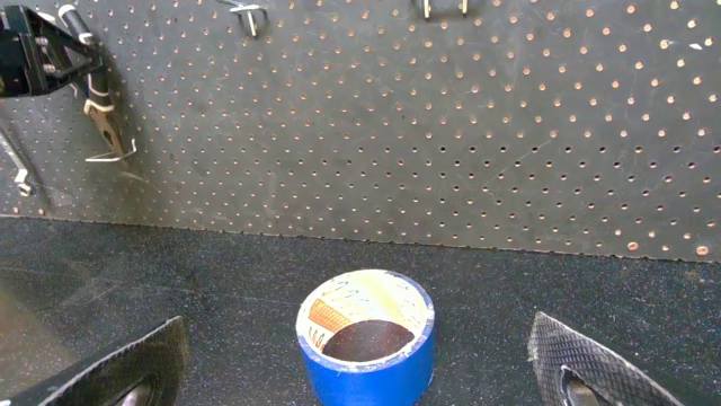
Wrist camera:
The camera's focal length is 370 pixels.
L/R offset from the gripper to the blue tape roll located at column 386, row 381 = 12 millimeters to the right
the pegboard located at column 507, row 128 lateral side vs the fingertips = right
remaining stroke from fingertips to the pegboard = 249 millimeters
the blue tape roll distance along gripper axis = 57 millimeters
